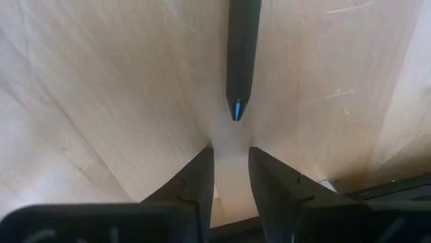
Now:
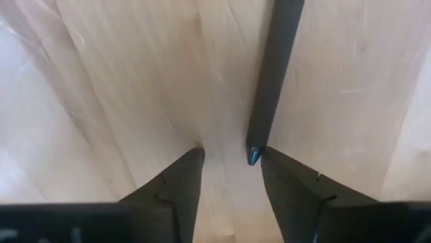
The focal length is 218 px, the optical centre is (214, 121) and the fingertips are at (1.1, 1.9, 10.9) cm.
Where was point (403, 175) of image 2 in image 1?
[404, 118]
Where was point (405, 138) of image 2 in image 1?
[408, 69]
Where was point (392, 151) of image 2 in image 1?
[393, 86]
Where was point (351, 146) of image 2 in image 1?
[343, 85]
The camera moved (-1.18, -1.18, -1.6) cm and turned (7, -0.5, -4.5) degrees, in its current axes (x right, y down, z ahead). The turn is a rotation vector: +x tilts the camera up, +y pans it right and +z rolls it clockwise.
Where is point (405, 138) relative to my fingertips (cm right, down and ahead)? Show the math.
Match in image 1: (408, 69)
Lens distortion: small
Without the rotation = (408, 69) rotated by (-7, 0.5, 4.5) degrees = (410, 111)
Disparity in y = 111 - 138 = -27 px
Pixels from centre = 111 - 121 = -10 px
Depth = (focal length * move down - pixels from centre * move ahead) / disparity = (218 * (-1.18) - (-10) * (-1.6)) / (-27) = (-257.24 - 16) / (-27) = -273.24 / (-27) = 10.1 cm
Right of the camera ≈ 9.0 cm
Down from the camera ≈ 0.8 cm
Offset = (right, down, depth) - fingertips = (9.0, 0.8, 10.1) - (1.1, 1.9, 10.9) = (7.9, -1.1, -0.8) cm
Would closing now pinch that exact spot? no
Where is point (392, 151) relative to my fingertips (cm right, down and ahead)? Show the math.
Match in image 1: (393, 86)
Lens distortion: small
Without the rotation = (393, 86) rotated by (-7, 0.5, 4.5) degrees = (396, 127)
Disparity in y = 127 - 151 = -24 px
Pixels from centre = 127 - 121 = 6 px
Depth = (focal length * move down - pixels from centre * move ahead) / disparity = (218 * (-1.18) - 6 * (-1.6)) / (-24) = (-257.24 - (-9.6)) / (-24) = -247.64 / (-24) = 10.3 cm
Right of the camera = (x - centre x) * depth / focal length = (392 - 214) * 10.3 / 218 = 8.4 cm
Down from the camera = (y - centre y) * depth / focal length = (151 - 121) * 10.3 / 218 = 1.4 cm
Offset = (right, down, depth) - fingertips = (8.4, 1.4, 10.3) - (1.1, 1.9, 10.9) = (7.3, -0.5, -0.6) cm
Would closing now pinch that exact spot? no
